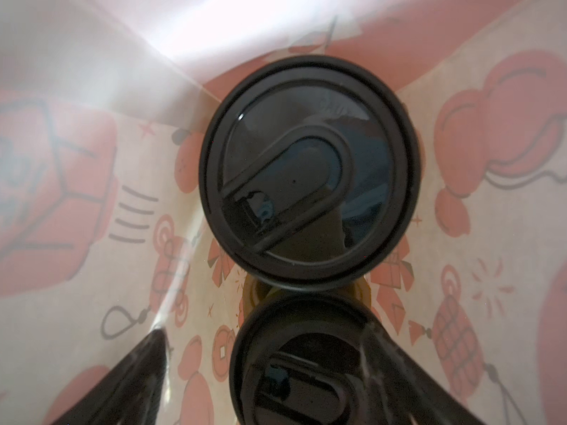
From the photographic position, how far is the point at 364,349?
0.328 feet

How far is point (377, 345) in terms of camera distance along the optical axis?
8.9 centimetres

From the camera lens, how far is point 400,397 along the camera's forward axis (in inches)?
3.02

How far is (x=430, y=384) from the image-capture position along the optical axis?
69 millimetres

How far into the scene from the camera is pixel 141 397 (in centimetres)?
7.7

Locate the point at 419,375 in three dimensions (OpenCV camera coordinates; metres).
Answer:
(0.037, 0.042, 0.071)

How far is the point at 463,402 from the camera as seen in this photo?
6.65 inches

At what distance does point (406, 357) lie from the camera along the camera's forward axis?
7.8cm

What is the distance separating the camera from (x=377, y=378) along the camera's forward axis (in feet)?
0.297

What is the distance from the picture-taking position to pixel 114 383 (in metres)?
0.065
